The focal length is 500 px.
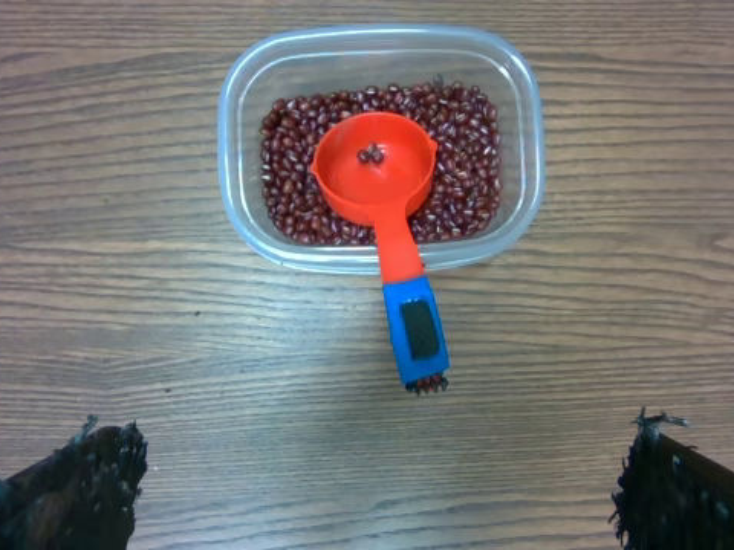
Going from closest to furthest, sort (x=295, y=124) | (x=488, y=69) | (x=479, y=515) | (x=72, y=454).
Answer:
1. (x=72, y=454)
2. (x=488, y=69)
3. (x=295, y=124)
4. (x=479, y=515)

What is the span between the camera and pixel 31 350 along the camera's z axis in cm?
31.4

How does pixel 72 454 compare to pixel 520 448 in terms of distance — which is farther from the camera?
pixel 520 448

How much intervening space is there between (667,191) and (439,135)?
0.159 m

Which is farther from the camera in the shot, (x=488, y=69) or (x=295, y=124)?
(x=295, y=124)

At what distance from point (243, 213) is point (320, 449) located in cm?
15.8

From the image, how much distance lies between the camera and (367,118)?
274 mm

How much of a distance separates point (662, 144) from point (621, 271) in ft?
0.287

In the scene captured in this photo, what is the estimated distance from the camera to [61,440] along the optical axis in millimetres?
313

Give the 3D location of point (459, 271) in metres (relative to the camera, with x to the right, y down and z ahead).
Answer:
(0.059, -0.002, 0.312)

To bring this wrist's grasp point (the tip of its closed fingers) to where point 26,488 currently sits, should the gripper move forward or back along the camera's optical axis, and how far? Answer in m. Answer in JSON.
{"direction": "back", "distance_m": 0.026}

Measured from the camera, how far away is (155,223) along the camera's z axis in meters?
0.314

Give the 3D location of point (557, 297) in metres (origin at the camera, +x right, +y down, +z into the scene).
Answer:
(0.122, 0.014, 0.312)

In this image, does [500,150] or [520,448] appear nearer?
[500,150]

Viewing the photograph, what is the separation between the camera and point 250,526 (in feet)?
1.024

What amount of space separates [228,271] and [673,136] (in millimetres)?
299

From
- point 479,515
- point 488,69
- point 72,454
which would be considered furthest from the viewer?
point 479,515

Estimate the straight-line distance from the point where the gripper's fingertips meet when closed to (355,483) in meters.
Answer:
0.238

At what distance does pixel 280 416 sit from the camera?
0.312 metres

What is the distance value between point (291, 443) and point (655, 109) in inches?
12.49

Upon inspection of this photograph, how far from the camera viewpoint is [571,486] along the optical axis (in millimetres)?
311

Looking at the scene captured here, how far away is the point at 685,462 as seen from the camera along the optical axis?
7.6 centimetres

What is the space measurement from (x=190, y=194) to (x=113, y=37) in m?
0.110

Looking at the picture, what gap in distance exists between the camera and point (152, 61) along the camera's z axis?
0.315 meters

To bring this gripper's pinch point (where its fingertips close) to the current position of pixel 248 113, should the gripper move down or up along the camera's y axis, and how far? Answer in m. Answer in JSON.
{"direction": "up", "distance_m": 0.117}

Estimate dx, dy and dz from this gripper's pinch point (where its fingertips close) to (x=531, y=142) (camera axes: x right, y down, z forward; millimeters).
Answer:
(78, -100, 149)

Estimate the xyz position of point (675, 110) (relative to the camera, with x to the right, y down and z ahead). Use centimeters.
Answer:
(20.1, -10.7, 31.3)
